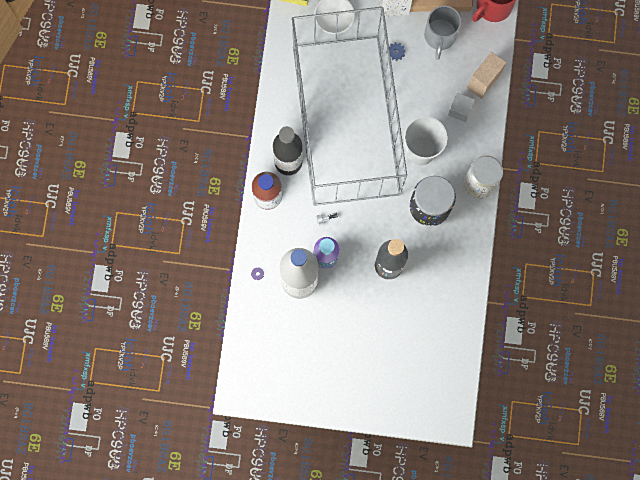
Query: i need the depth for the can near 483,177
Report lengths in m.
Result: 2.62 meters or so.
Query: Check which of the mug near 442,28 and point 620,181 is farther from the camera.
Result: It's point 620,181.
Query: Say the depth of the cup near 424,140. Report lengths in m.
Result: Its depth is about 2.76 meters.
